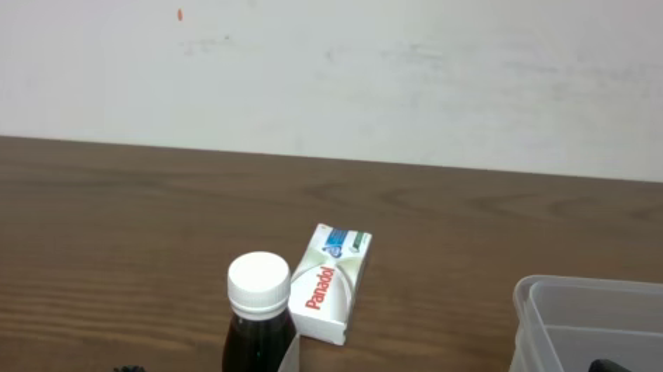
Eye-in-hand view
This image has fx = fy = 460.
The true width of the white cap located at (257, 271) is 2.9 centimeters.
